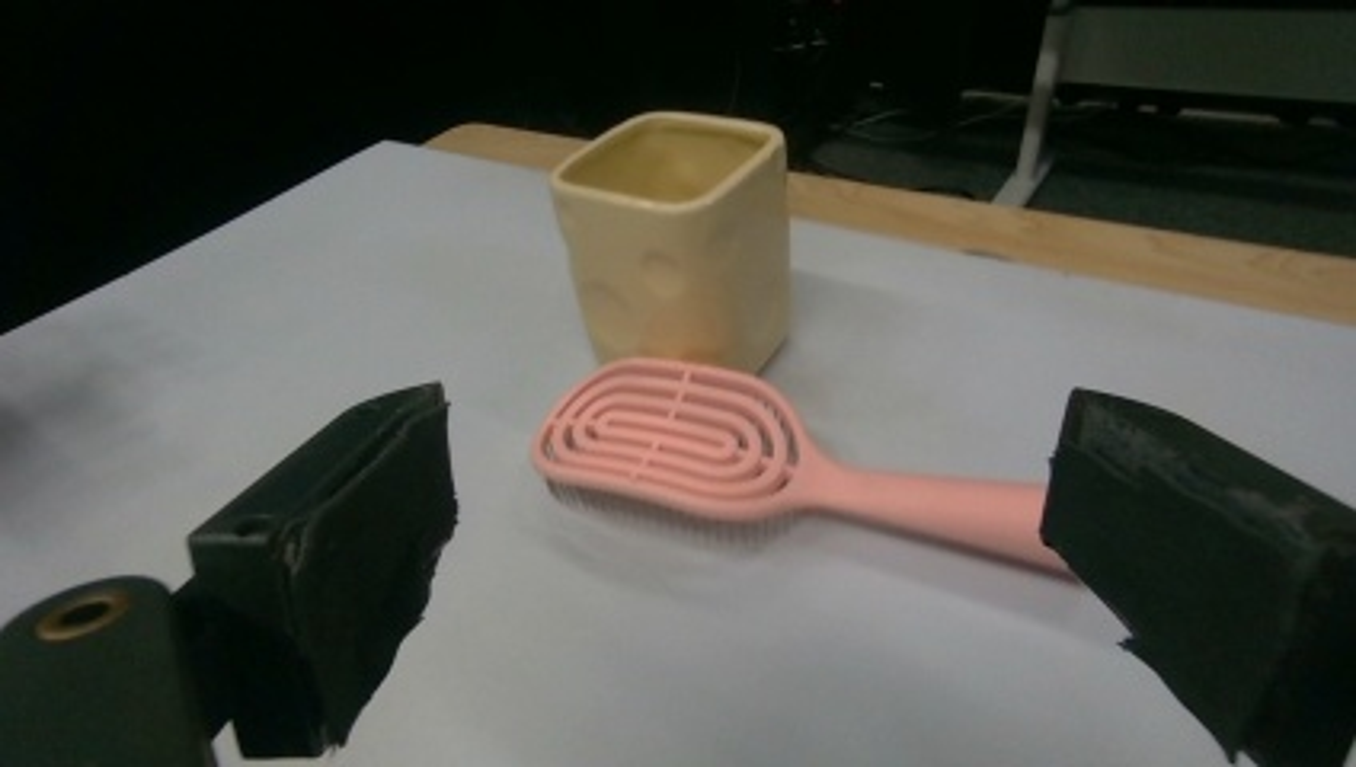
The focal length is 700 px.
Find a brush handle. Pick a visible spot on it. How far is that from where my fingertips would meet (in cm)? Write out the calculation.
Where the fingertips would meet: pixel (732, 423), depth ≈ 11.2 cm
Brush handle: pixel (977, 516), depth ≈ 23.9 cm
Forward = object depth - fingertip depth = 23.9 - 11.2 = 12.7 cm
Right of the fingertips ≈ 9.5 cm
Down from the fingertips ≈ 4.0 cm
Straight-line distance = sqrt(forward^2 + right^2 + down^2) = sqrt(12.7^2 + 9.5^2 + 4.0^2) = 16.4 cm
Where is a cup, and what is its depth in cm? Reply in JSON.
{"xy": [714, 257], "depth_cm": 27.3}
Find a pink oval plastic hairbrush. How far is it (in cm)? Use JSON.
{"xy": [676, 436], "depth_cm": 28.0}
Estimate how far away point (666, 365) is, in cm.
30.2
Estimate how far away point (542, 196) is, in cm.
52.9
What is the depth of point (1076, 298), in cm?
36.0
